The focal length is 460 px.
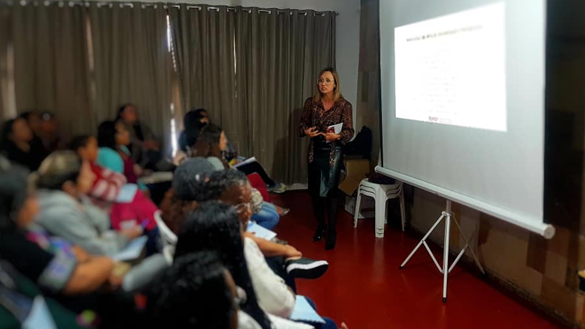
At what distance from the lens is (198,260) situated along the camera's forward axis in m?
1.09

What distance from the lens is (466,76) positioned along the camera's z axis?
7.92 ft

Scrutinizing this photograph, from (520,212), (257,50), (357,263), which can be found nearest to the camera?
(257,50)

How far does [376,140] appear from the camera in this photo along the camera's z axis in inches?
168

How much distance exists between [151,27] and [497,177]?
1928 mm

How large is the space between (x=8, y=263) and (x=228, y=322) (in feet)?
1.64

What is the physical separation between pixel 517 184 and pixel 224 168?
1609 mm

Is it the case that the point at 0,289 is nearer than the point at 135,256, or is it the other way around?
the point at 0,289

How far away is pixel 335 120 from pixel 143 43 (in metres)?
1.95

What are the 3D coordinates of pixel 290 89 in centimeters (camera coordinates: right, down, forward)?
(-1, -29, 175)

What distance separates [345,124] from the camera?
10.2ft

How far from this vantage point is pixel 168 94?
1154 mm

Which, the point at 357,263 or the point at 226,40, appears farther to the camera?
the point at 357,263

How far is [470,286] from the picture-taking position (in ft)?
9.67

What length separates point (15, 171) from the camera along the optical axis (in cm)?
87

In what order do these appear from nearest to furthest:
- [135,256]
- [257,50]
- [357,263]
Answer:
[135,256]
[257,50]
[357,263]

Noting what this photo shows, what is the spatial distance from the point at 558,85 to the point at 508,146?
1.56 feet

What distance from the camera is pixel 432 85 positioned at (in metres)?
2.71

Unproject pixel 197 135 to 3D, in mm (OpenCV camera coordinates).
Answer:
(-256, -79, 1229)

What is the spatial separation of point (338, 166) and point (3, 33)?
264 centimetres

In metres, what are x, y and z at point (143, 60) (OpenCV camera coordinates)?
(-0.36, -0.25, 1.10)

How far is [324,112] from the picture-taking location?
2.77 meters
